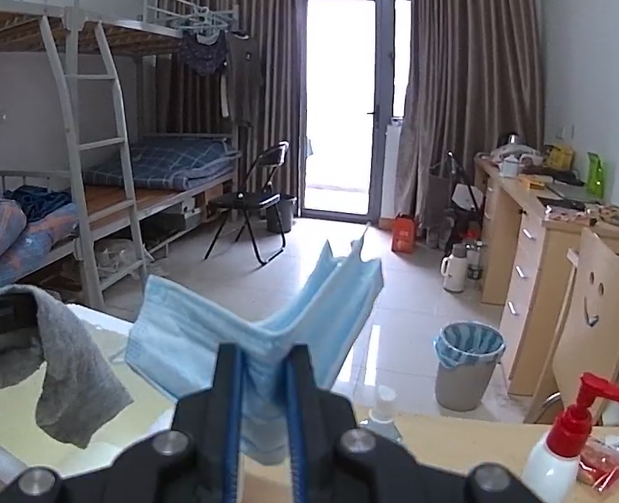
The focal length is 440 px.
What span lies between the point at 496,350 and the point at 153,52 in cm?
311.4

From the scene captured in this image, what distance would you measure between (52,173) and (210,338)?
2078mm

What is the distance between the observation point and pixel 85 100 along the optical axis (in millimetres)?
2908

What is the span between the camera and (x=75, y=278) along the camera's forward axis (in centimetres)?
218.1

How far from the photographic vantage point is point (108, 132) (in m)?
3.249

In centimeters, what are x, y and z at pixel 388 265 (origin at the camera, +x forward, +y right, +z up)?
(290.1, 52.5, -9.6)

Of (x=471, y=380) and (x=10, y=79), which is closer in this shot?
(x=471, y=380)

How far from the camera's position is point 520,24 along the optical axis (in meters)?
2.815

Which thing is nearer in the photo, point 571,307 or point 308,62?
point 571,307

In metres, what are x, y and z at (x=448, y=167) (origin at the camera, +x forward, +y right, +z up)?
(3.134, 1.040, 0.615)

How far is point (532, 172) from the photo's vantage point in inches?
91.32

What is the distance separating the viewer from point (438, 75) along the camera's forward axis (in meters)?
3.108

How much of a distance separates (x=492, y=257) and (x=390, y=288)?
63.2 centimetres

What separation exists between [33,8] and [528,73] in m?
3.242

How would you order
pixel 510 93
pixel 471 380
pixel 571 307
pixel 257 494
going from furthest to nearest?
1. pixel 510 93
2. pixel 471 380
3. pixel 571 307
4. pixel 257 494

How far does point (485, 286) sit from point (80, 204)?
211.2 cm

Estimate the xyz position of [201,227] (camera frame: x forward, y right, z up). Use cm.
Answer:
(342.6, -85.2, 18.8)

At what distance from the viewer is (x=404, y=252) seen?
316.2cm

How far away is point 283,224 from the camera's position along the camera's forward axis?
3310 mm

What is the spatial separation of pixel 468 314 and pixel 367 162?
1.800 metres

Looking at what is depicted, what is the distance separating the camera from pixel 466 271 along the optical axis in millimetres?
2554

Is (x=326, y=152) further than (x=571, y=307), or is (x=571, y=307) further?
(x=326, y=152)

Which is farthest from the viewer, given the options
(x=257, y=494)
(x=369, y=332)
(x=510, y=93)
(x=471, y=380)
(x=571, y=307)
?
(x=510, y=93)
